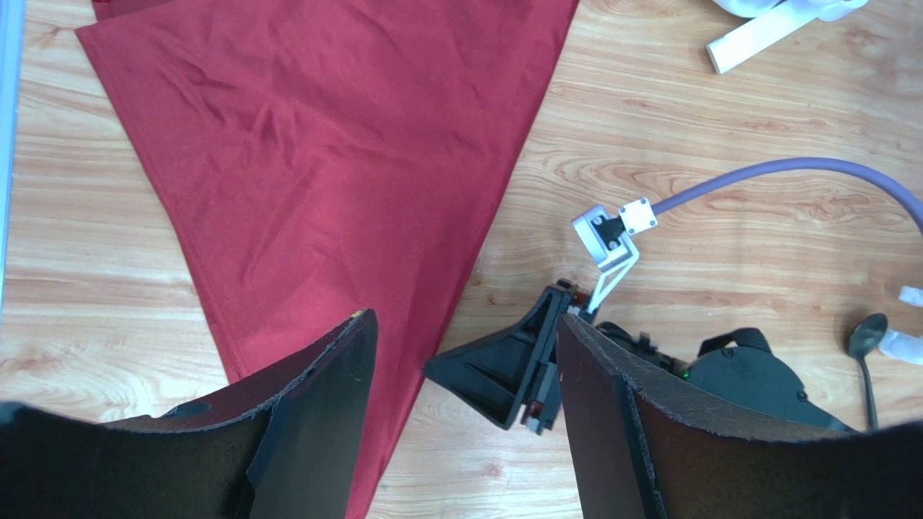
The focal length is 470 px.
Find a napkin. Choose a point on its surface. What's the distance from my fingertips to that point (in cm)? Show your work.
Where the fingertips would meet: pixel (465, 323), depth ≈ 14.9 cm
Napkin: pixel (324, 163), depth ≈ 36.0 cm
Forward = object depth − fingertip depth = 36.0 − 14.9 = 21.1 cm
Right of the fingertips ≈ -11.0 cm
Down from the fingertips ≈ -9.7 cm
Straight-line distance = √(forward² + right² + down²) = √(21.1² + (-11.0)² + (-9.7)²) = 25.7 cm
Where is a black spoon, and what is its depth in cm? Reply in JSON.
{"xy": [866, 337], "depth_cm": 47.1}
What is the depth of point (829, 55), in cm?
48.8
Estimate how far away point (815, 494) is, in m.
0.04
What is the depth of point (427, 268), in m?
0.38
